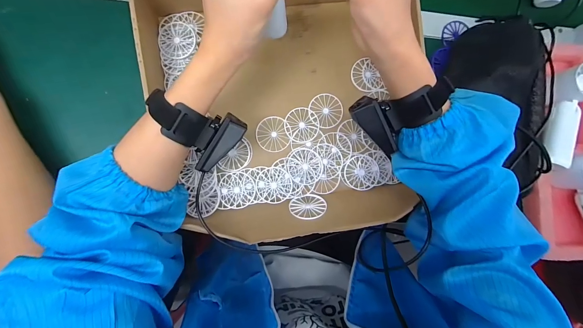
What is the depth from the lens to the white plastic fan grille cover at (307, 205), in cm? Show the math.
Opposite edges: (288, 206), (327, 206)
Real size across the view: about 5.3 cm
Size in pixels = 327 - 288 = 39 px
Focal length: about 260 px
Depth = focal length * real size / size in pixels = 260 * 5.3 / 39 = 35.3 cm
